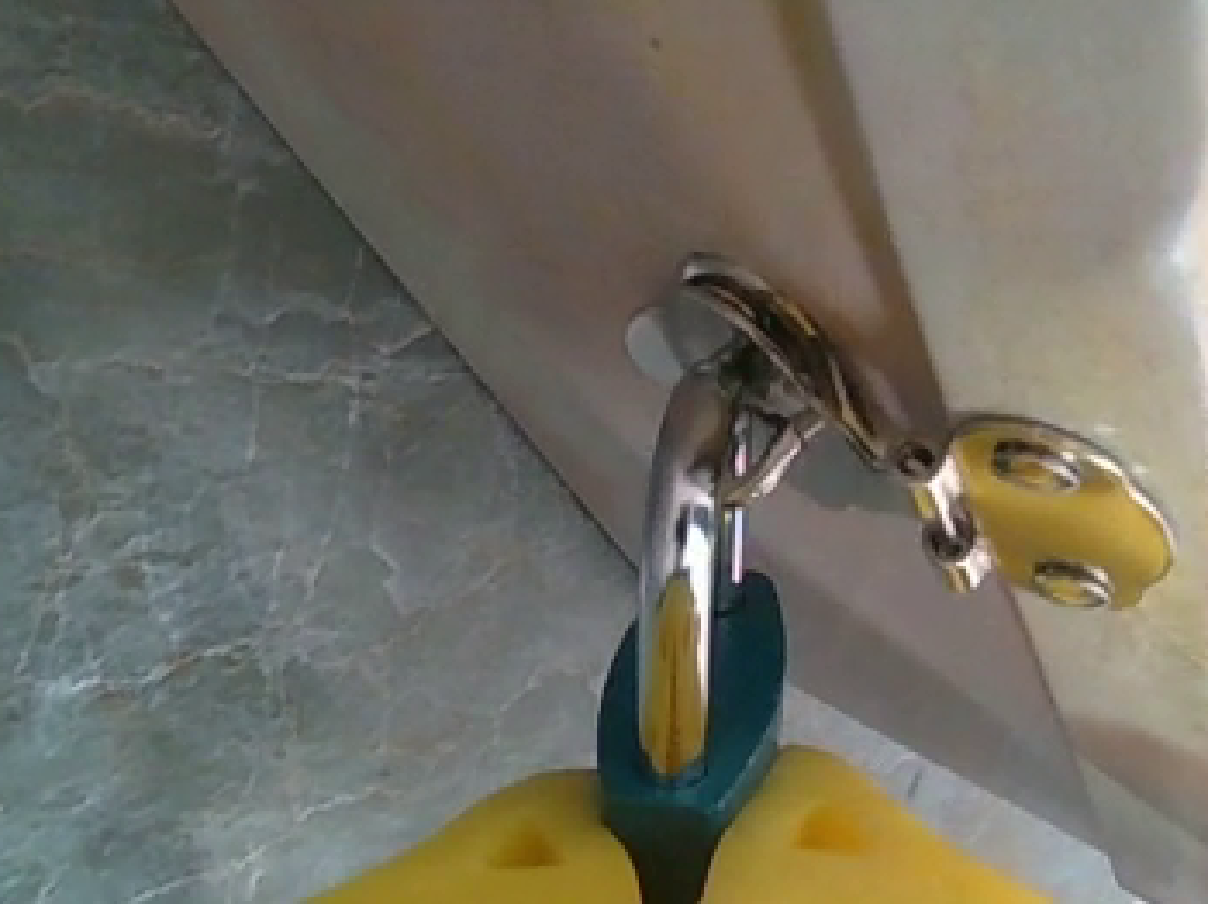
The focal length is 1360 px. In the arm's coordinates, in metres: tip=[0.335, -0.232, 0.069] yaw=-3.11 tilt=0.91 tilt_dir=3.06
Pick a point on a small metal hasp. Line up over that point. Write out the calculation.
Small metal hasp: pixel (1064, 512)
Where the gripper would land: (171, 535)
Offset right in the picture ≈ 0.015 m
Offset up in the picture ≈ 0.029 m
Picture right, in the arm's axes = (cos(yaw), sin(yaw)) = (cos(-3.11), sin(-3.11)) = (-1.000, -0.032)
Picture up, in the arm's axes = (-sin(yaw), cos(yaw)) = (0.032, -1.000)
Move = offset right × picture right + offset up × picture up = 0.015 × (-1.000, -0.032) + 0.029 × (0.032, -1.000) = (-0.014, -0.029) m
New position = tip + move = (0.335, -0.232) + (-0.014, -0.029) = (0.321, -0.261) m
Length of the move = √((-0.014)² + (-0.029)²) = 0.032 m
Already lined up (within 0.02 m)? 0.032 ≥ 0.02, so no
